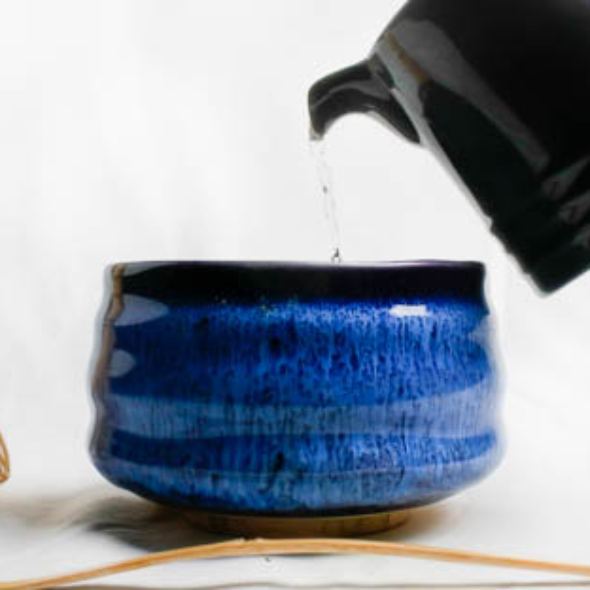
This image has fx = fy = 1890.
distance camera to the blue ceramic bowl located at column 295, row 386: 0.538 meters
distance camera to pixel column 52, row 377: 0.761 meters
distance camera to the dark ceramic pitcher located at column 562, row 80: 0.491 meters
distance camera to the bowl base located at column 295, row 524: 0.552 meters
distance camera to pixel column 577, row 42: 0.492 meters
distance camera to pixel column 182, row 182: 0.789 meters
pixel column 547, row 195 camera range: 0.497 meters
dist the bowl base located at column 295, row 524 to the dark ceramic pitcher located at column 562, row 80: 0.155 meters
